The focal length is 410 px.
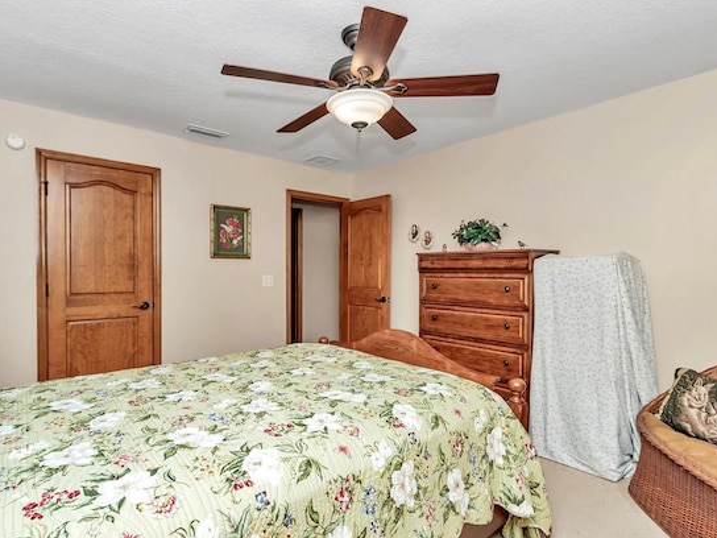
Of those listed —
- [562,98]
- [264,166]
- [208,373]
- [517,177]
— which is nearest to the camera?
[208,373]

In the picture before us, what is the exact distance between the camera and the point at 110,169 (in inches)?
134

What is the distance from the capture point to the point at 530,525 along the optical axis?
181 cm

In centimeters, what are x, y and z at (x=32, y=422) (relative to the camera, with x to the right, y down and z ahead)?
(-111, 52, 139)

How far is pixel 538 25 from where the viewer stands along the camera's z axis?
2014 millimetres

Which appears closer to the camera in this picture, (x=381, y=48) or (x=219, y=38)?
(x=381, y=48)

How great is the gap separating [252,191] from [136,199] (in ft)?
3.56

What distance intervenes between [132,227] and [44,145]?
32.8 inches

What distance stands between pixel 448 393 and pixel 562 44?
1887 mm

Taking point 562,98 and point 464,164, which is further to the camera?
point 464,164

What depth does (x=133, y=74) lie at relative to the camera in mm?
2516

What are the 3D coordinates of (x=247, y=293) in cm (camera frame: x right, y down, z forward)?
(-113, 25, 417)

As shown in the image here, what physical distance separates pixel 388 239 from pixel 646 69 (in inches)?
101

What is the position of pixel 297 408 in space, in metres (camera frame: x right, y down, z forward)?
(-0.23, 0.53, 1.55)

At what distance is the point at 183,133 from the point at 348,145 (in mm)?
1462

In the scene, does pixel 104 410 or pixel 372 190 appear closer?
pixel 104 410

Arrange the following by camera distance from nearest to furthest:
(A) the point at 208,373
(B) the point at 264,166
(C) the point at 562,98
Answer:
1. (A) the point at 208,373
2. (C) the point at 562,98
3. (B) the point at 264,166

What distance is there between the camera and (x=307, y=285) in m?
5.74

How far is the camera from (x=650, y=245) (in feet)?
9.11

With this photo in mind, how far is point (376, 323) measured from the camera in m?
4.55

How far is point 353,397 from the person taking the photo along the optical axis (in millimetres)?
1677

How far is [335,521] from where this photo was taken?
1182 millimetres

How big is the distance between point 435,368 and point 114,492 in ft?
5.45
